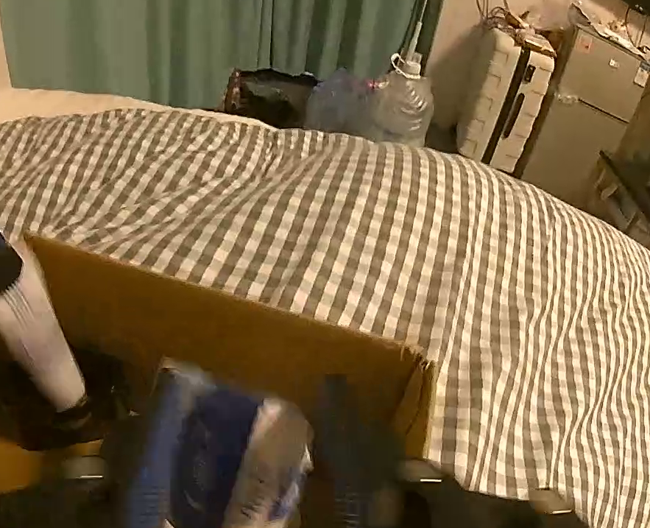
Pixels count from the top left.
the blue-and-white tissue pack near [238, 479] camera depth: 0.106 m
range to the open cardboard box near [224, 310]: 0.198 m
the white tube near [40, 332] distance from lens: 0.167 m
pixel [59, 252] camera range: 0.202 m
